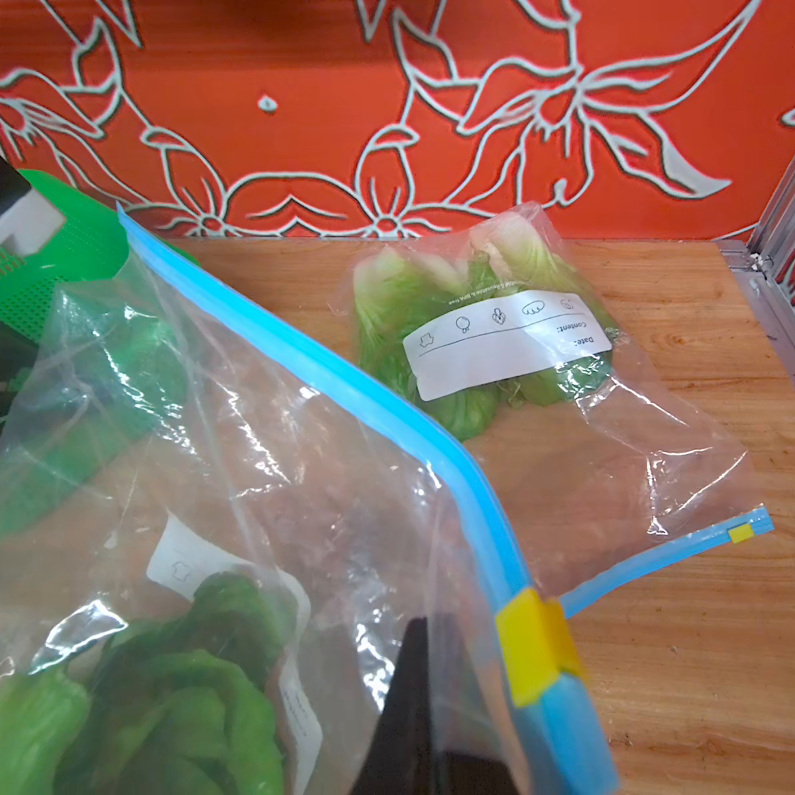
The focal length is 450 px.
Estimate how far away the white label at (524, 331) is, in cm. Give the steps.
Real size: about 13.6 cm
Edge pixels: (410, 362), (592, 314)
Apparent size = sqrt((592 - 410)^2 + (362 - 314)^2) = 188 px
Depth = focal length * real size / apparent size = 450 * 13.6 / 188 = 32.6 cm
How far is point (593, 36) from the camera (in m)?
0.441
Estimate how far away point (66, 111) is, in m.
0.501
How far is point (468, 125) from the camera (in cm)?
49.7
